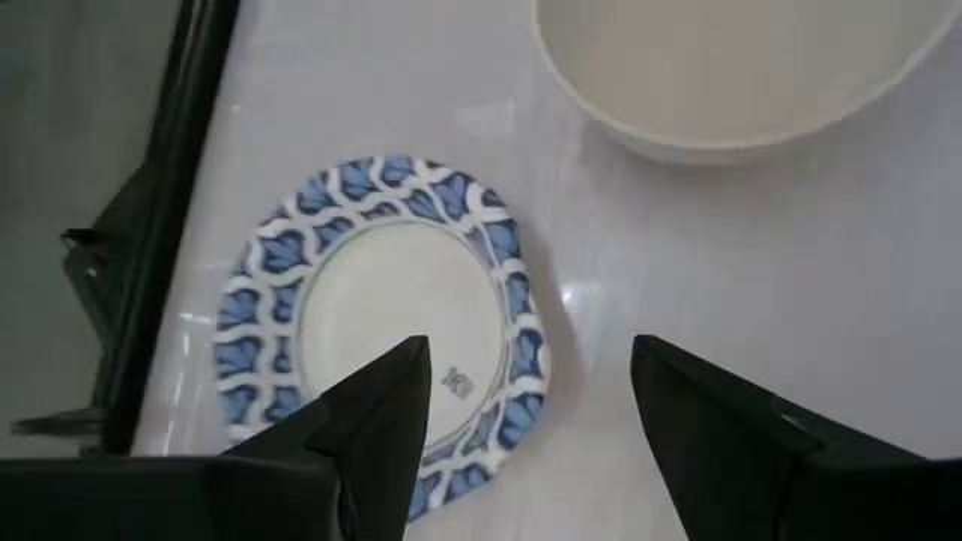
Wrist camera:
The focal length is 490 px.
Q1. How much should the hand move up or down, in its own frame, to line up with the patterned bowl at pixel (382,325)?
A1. down by 7.5 centimetres

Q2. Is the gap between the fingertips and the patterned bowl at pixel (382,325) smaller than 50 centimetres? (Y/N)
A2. Y

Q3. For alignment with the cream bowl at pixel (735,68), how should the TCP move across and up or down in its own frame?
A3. right by 12.2 centimetres; up by 7.1 centimetres

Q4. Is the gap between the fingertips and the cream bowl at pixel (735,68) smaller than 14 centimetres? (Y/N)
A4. N

